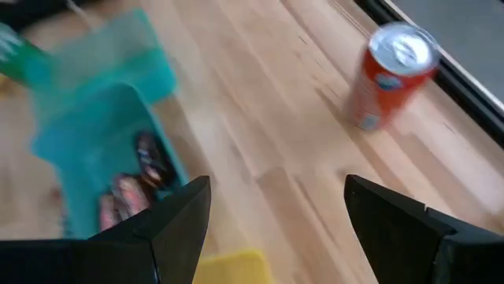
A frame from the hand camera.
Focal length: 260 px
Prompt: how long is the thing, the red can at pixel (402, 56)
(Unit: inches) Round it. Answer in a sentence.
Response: The overall length of the red can at pixel (402, 56) works out to 4 inches.

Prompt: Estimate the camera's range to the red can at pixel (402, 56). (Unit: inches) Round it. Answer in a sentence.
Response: The scene depth at the red can at pixel (402, 56) is 9 inches.

